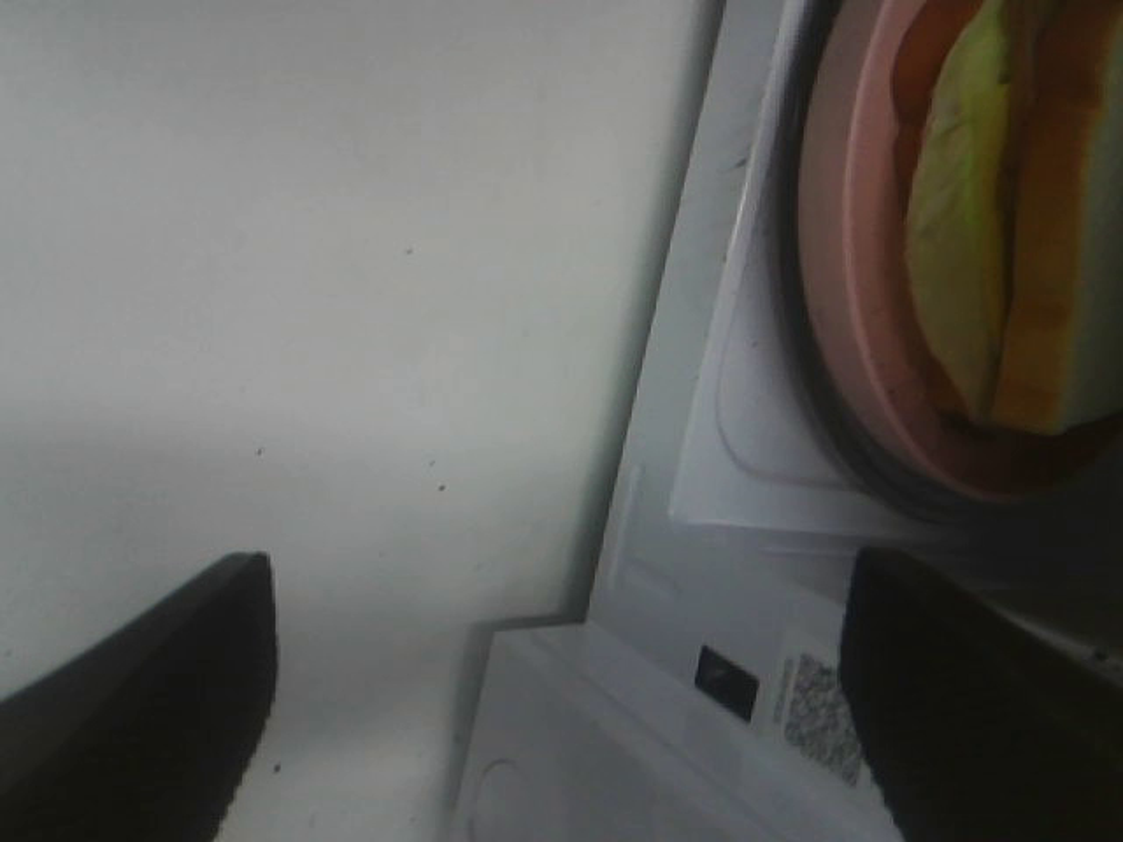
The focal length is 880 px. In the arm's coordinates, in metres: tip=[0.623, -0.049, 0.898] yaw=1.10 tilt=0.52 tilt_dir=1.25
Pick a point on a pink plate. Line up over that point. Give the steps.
Pink plate: at (851, 220)
Where the gripper would land: (289, 367)
Error right in the picture ≈ 0.135 m
Error up in the picture ≈ 0.042 m
Picture right, in the arm's axes = (cos(yaw), sin(yaw)) = (cos(1.10), sin(1.10)) = (0.454, 0.891)
Picture up, in the arm's axes = (-sin(yaw), cos(yaw)) = (-0.891, 0.454)
Move = error right × picture right + error up × picture up = 0.135 × (0.454, 0.891) + 0.042 × (-0.891, 0.454) = (0.024, 0.139) m
Goal = tip + move = (0.623, -0.049) + (0.024, 0.139) = (0.647, 0.090) m
Distance to move = √(0.024² + 0.139²) = 0.141 m
Lined up already (within 0.02 m)? 0.141 ≥ 0.02, so no
